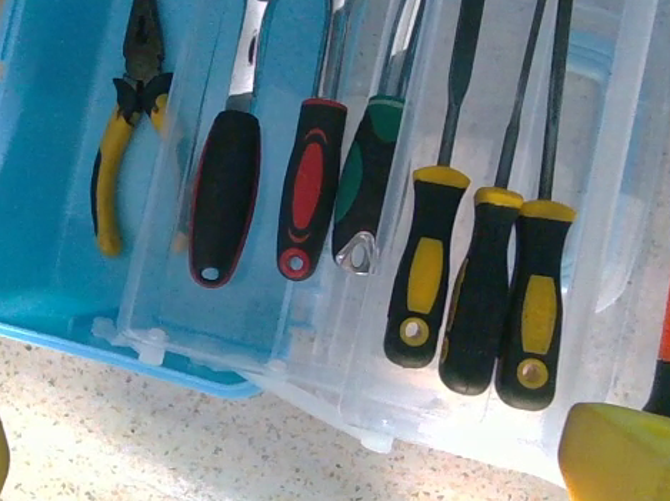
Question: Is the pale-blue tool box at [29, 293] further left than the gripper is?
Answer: Yes.

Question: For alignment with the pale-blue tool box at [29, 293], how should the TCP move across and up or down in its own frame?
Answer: 12.8 cm left / 8.5 cm down.

